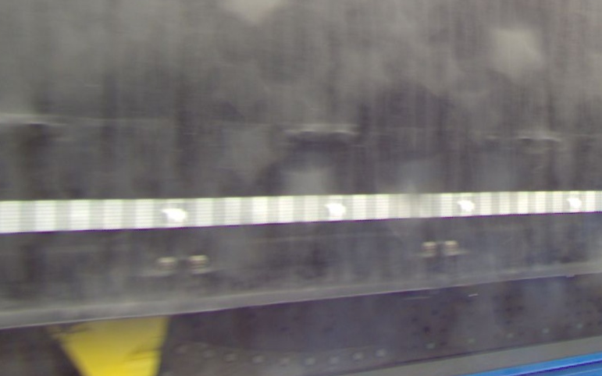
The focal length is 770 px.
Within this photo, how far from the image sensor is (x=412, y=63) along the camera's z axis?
65.2 inches

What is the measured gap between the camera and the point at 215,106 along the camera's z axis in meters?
1.50

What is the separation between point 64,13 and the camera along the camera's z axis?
55.2 inches

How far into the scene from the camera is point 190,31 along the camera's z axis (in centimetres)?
148

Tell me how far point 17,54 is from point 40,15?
72mm

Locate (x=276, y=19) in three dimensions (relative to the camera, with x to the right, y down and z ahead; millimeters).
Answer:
(-46, -325, 1541)

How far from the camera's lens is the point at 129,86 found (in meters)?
1.47

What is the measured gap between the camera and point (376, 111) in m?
1.66

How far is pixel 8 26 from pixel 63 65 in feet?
0.34

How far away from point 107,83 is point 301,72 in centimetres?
37

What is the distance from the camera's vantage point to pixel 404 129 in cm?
166

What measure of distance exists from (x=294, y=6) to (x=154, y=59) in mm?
289

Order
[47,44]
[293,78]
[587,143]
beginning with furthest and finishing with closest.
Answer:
[587,143] → [293,78] → [47,44]

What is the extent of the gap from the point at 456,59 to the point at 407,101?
0.17m

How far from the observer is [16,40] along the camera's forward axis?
1.37 m

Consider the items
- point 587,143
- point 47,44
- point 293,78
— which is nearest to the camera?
point 47,44

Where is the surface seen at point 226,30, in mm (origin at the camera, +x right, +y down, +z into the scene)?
(-141, -298, 1520)

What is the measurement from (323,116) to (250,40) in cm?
21

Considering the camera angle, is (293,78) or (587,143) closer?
(293,78)

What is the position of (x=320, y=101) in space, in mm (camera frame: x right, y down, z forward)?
(45, -174, 1608)

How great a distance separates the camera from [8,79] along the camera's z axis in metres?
1.38

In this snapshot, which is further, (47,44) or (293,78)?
(293,78)
